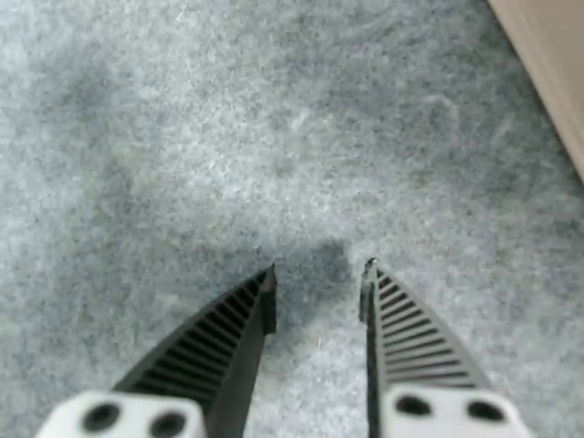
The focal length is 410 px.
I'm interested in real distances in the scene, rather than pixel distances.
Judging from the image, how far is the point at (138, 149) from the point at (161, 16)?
5.0 centimetres.
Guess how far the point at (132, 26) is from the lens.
15.5 centimetres.
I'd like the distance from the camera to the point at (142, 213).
15.0 centimetres.
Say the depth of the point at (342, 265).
13.5 centimetres.
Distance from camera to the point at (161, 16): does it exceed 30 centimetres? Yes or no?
No.
